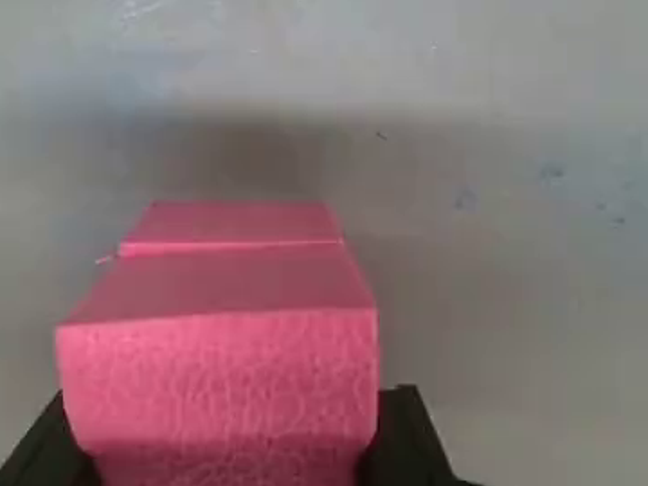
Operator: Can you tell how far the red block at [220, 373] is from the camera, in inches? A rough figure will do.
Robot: It's roughly 5 in from the lens.
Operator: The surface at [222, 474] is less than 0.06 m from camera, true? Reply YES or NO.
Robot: NO
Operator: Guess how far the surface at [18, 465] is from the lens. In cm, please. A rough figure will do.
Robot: That's 11 cm.
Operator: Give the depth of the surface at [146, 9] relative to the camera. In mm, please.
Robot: Looks like 225 mm.
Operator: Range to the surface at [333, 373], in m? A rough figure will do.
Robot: I'd estimate 0.12 m.
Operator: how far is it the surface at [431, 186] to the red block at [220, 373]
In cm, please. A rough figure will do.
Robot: Best guess: 15 cm.
